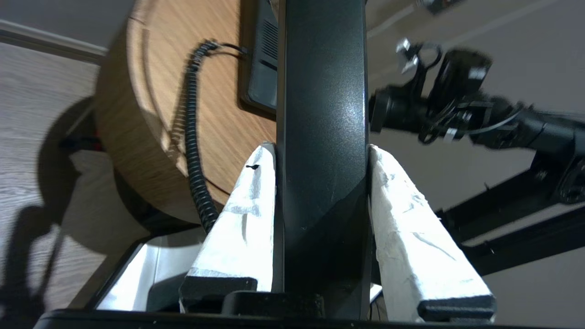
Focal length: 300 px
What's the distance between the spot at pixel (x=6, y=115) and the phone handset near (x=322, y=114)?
~93.9 cm
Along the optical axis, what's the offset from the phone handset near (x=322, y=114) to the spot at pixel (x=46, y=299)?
~58.6 cm
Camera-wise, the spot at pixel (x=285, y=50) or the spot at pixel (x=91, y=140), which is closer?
The spot at pixel (x=285, y=50)
